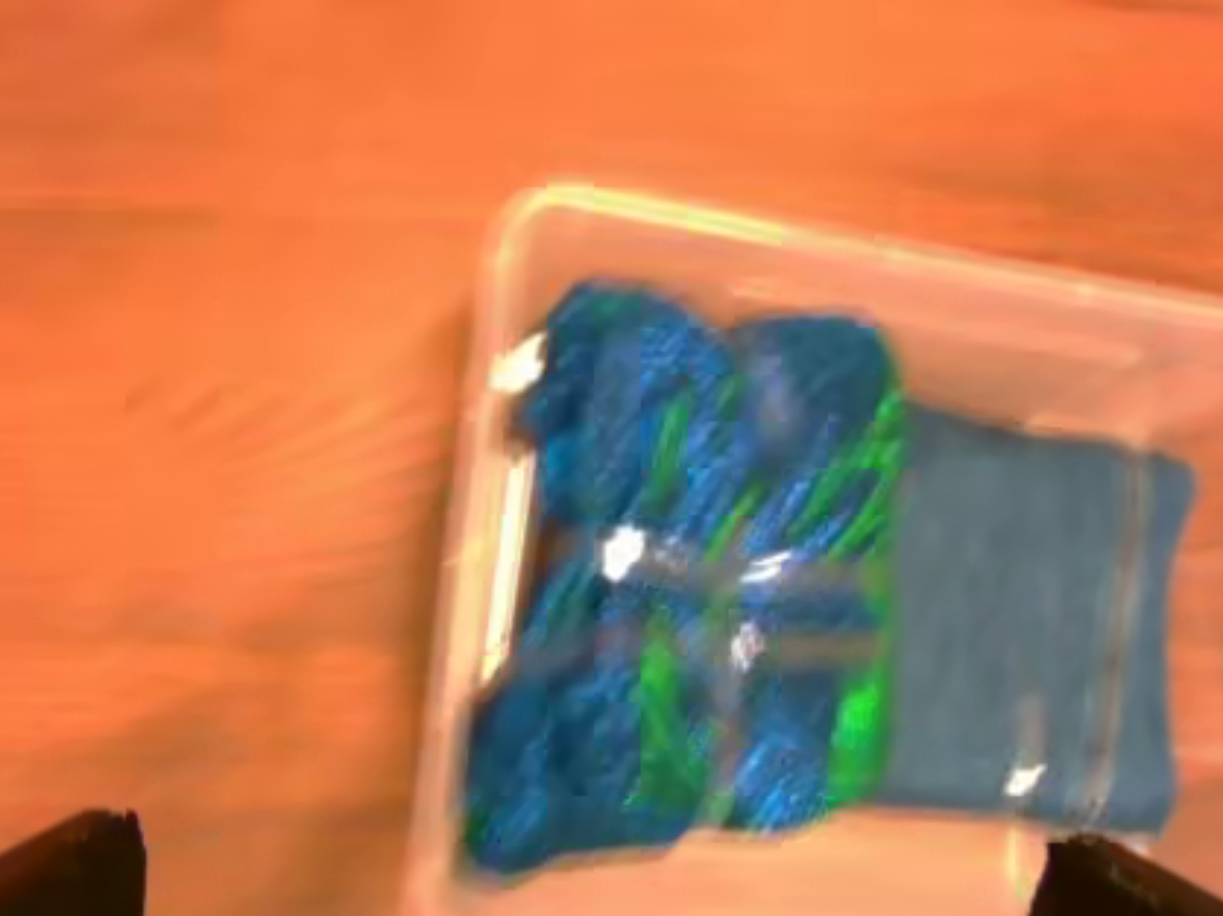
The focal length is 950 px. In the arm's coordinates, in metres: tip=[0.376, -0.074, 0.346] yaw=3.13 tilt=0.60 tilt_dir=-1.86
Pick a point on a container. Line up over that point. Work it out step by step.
Container: pixel (943, 270)
Going straight down, the gripper lands at: (463, 704)
Gap right in the picture ≈ 0.180 m
Gap up in the picture ≈ 0.168 m
Picture right, in the arm's axes = (cos(yaw), sin(yaw)) = (cos(3.13), sin(3.13)) = (-1.000, 0.012)
Picture up, in the arm's axes = (-sin(yaw), cos(yaw)) = (-0.012, -1.000)
Move = gap right × picture right + gap up × picture up = 0.180 × (-1.000, 0.012) + 0.168 × (-0.012, -1.000) = (-0.182, -0.166) m
Goal = tip + move = (0.376, -0.074) + (-0.182, -0.166) = (0.194, -0.240) m
Length of the move = √((-0.182)² + (-0.166)²) = 0.246 m
Lined up before the move (within 0.02 m)? 0.246 ≥ 0.02, so no
